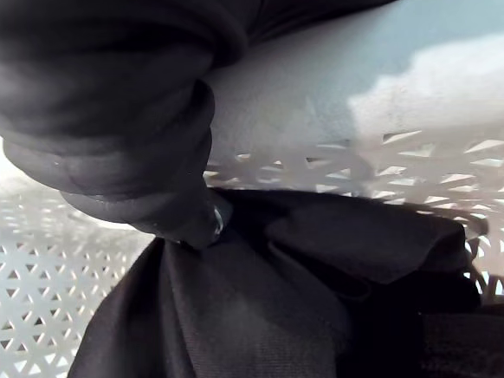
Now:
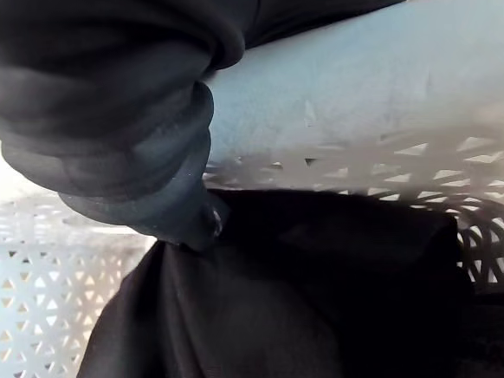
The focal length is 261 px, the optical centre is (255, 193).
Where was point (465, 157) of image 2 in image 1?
moved
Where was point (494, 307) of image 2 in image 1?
on the gripper
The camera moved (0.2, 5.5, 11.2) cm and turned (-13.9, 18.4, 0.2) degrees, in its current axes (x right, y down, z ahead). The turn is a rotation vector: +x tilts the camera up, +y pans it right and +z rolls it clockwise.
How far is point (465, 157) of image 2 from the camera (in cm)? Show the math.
In image 1: it moved, so can't triangulate
Estimated depth ≈ 8.2 cm
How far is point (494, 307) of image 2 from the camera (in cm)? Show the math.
In image 1: it moves with the camera, so can't triangulate
Estimated depth ≈ 8.8 cm
